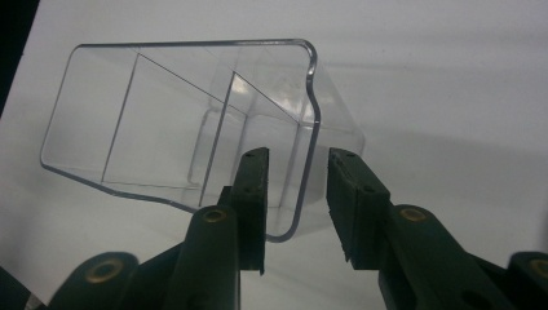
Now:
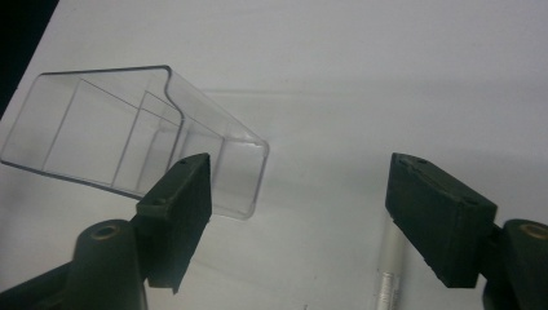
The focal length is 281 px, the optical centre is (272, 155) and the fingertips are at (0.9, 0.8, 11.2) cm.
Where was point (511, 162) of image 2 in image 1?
out of view
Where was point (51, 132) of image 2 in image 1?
[107, 131]
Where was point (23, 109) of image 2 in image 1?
[63, 95]
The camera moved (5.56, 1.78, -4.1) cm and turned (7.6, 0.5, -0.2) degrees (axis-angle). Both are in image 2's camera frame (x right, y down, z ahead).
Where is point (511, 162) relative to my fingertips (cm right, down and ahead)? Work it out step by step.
In image 1: out of view, so can't triangulate
Depth by eye ≈ 14.4 cm
Right of the camera = (x − centre x) × depth ÷ focal length = (511 − 272) × 14.4 ÷ 281 = 12.2 cm
Down from the camera = (y − centre y) × depth ÷ focal length = (162 − 155) × 14.4 ÷ 281 = 0.4 cm
Offset = (right, down, depth) − fingertips = (12.2, 0.4, 14.4) − (0.9, 0.8, 11.2) = (11.3, -0.4, 3.2) cm
Would closing now pinch that exact spot? no
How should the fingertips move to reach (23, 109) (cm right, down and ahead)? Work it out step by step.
In image 1: (63, 95)
Lens distortion: small
Without the rotation = (63, 95) rotated by (-7.6, -0.5, 0.2) degrees = (63, 132)
Shift in x = 63 − 23 = 40 px
Pixels from centre = 63 − 272 = -209 px
Depth = (focal length × move right − pixels from centre × move ahead) ÷ shift = (281 × 5.56 − (-209) × (-4.1)) ÷ 40 = (1562.36 − 856.9) ÷ 40 = 705.46 ÷ 40 = 17.6 cm
Right of the camera = (x − centre x) × depth ÷ focal length = (23 − 272) × 17.6 ÷ 281 = -15.6 cm
Down from the camera = (y − centre y) × depth ÷ focal length = (109 − 155) × 17.6 ÷ 281 = -2.9 cm
Offset = (right, down, depth) − fingertips = (-15.6, -2.9, 17.6) − (0.9, 0.8, 11.2) = (-16.5, -3.7, 6.4) cm
Would closing now pinch that exact spot? no
